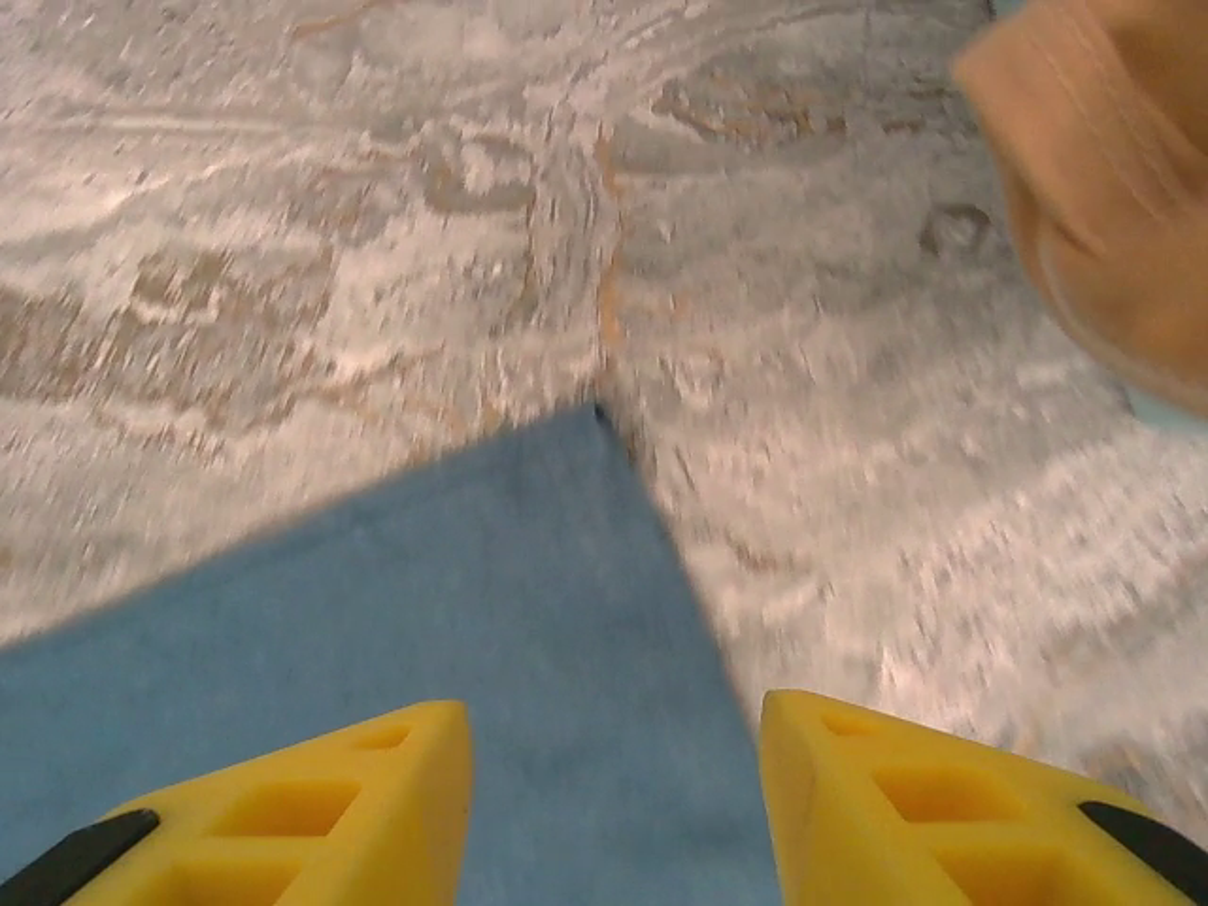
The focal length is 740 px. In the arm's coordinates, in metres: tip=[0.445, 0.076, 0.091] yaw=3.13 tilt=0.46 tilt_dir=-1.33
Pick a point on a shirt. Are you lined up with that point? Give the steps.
Shirt: at (474, 604)
Where the gripper would land: (651, 612)
Gap right in the picture ≈ -0.040 m
Gap up in the picture ≈ 0.002 m
Picture right, in the arm's axes = (cos(yaw), sin(yaw)) = (cos(3.13), sin(3.13)) = (-1.000, 0.012)
Picture up, in the arm's axes = (-sin(yaw), cos(yaw)) = (-0.012, -1.000)
Move = gap right × picture right + gap up × picture up = -0.040 × (-1.000, 0.012) + 0.002 × (-0.012, -1.000) = (0.040, -0.002) m
Goal = tip + move = (0.445, 0.076) + (0.040, -0.002) = (0.485, 0.074) m
Distance to move = √(0.040² + (-0.002)²) = 0.040 m
Lined up (within 0.02 m)? 0.040 ≥ 0.02, so no
